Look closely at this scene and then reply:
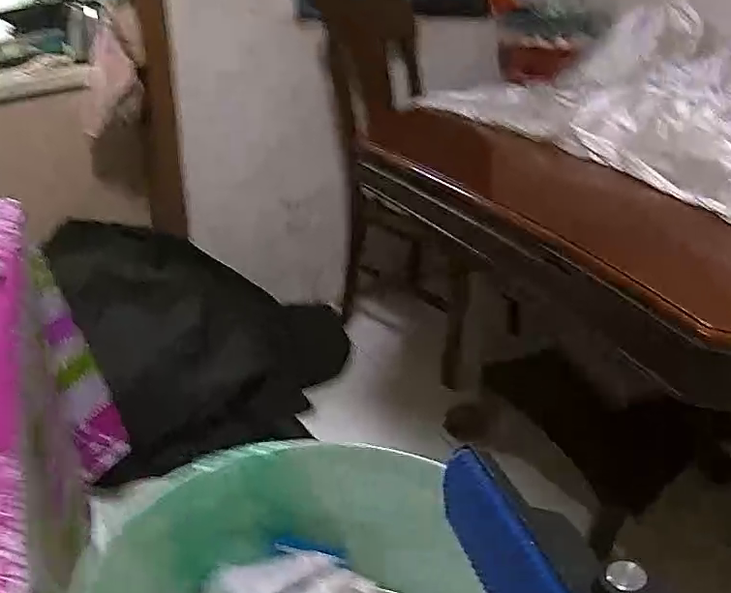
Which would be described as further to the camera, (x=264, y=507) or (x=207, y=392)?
(x=207, y=392)

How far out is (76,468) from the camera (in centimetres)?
66.8

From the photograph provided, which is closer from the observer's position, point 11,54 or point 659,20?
point 659,20

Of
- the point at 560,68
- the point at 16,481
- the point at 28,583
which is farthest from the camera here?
the point at 560,68

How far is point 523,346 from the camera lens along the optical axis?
5.722ft

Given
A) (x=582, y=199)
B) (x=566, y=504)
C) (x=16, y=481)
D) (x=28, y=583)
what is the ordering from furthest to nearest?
(x=566, y=504) > (x=582, y=199) > (x=16, y=481) > (x=28, y=583)

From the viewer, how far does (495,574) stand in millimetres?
97

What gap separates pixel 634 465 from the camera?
104.5cm

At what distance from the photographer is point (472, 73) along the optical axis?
1.888 meters

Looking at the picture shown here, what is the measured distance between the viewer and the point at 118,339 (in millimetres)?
1300

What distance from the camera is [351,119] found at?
1.567 metres

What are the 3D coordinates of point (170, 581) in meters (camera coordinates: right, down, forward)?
(-0.108, 0.173, 0.315)

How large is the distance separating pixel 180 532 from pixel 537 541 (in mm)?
283

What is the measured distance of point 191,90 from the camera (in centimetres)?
142.0

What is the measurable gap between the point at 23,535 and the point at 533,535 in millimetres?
294

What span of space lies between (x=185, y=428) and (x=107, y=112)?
0.837 m

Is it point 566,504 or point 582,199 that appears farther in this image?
point 566,504

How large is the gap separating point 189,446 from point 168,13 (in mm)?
1056

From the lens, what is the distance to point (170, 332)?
1.352m

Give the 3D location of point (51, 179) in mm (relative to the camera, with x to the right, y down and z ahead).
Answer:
(-920, -355, 1569)

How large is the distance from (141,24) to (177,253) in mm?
632

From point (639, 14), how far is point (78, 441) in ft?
5.627

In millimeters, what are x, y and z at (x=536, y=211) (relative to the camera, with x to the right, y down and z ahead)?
(198, -93, 655)
